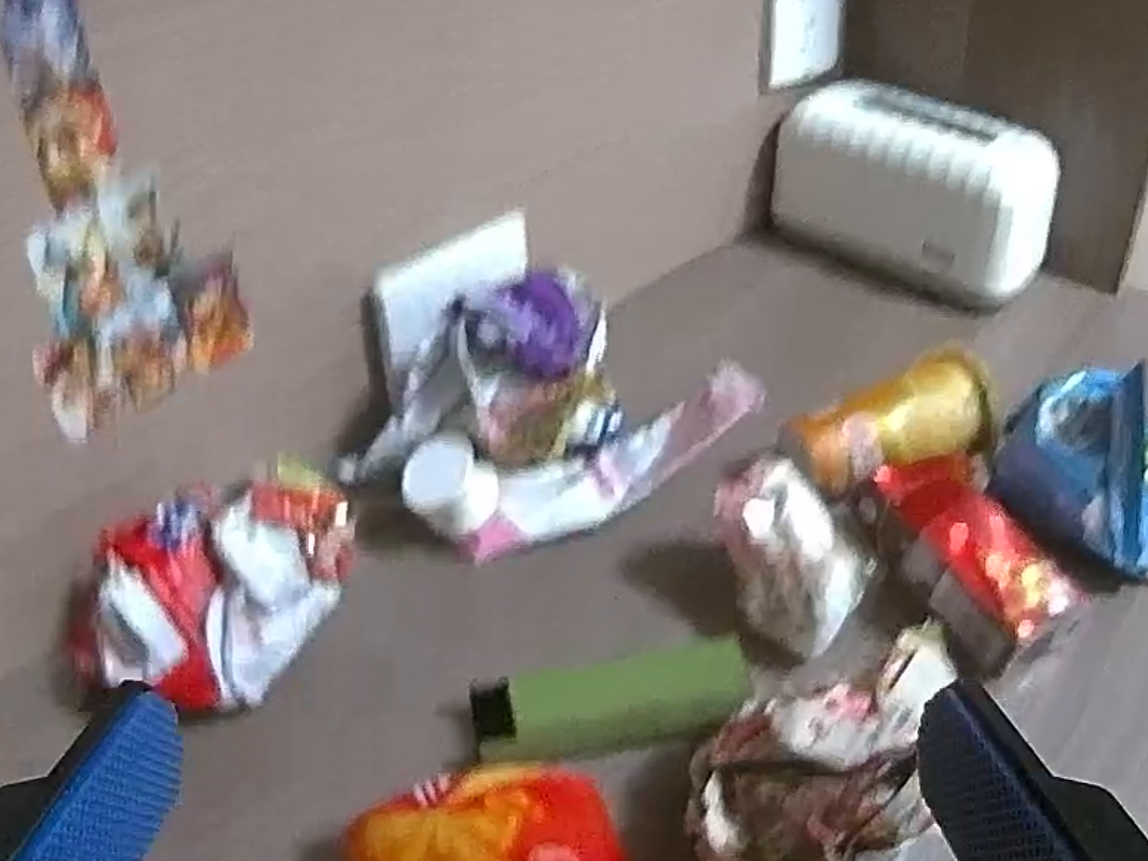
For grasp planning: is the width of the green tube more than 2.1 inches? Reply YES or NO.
NO
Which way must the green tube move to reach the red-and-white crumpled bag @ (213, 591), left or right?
left
